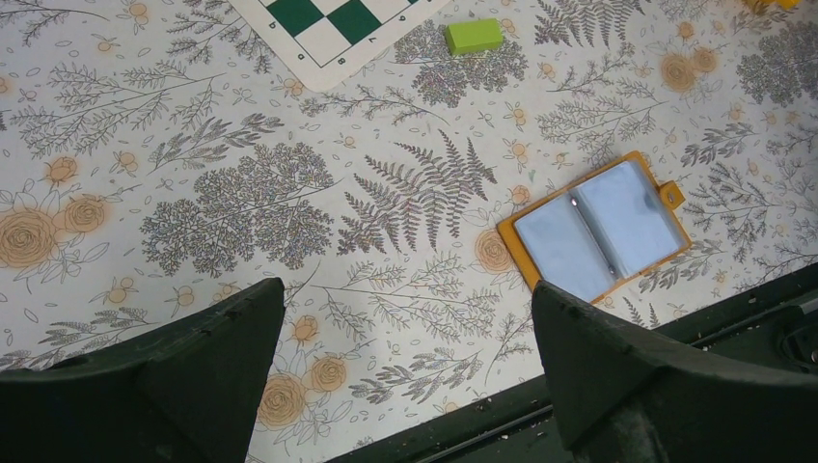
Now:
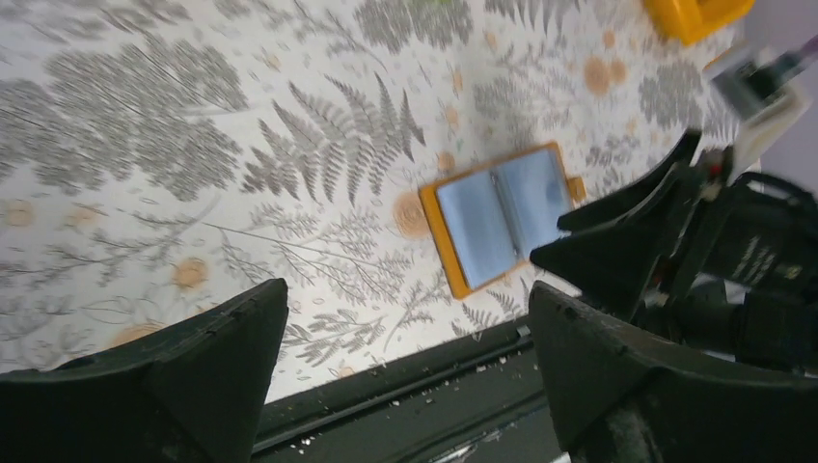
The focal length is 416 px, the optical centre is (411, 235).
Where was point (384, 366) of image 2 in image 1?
[488, 399]
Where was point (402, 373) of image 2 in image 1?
[509, 406]
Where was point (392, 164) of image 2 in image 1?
[466, 206]
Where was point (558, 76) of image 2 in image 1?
[631, 84]
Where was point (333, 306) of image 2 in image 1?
[429, 345]
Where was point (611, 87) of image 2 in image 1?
[698, 78]
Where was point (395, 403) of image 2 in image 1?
[504, 437]
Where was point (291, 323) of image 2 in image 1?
[393, 364]
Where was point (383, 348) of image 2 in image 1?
[483, 382]
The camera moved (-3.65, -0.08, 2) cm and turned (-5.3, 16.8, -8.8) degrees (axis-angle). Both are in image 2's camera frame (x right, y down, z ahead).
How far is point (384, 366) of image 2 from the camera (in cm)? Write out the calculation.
Same point in image 1: (488, 399)
Lens distortion: small
Without the rotation = (488, 399) rotated by (5.3, -16.8, 8.8) degrees = (343, 356)
Shift in x = 343 - 384 = -41 px
Pixels from centre = 343 - 411 = -68 px
Depth = (focal length × move right - pixels from centre × move ahead) / shift = (416 × (-3.65) - (-68) × 2) / (-41) = (-1518.4 - (-136)) / (-41) = -1382.4 / (-41) = 33.7 cm
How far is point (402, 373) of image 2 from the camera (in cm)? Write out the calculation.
Same point in image 1: (509, 406)
Lens distortion: small
Without the rotation = (509, 406) rotated by (5.3, -16.8, 8.8) degrees = (361, 363)
Shift in x = 361 - 402 = -41 px
Pixels from centre = 361 - 411 = -50 px
Depth = (focal length × move right - pixels from centre × move ahead) / shift = (416 × (-3.65) - (-50) × 2) / (-41) = (-1518.4 - (-100)) / (-41) = -1418.4 / (-41) = 34.6 cm
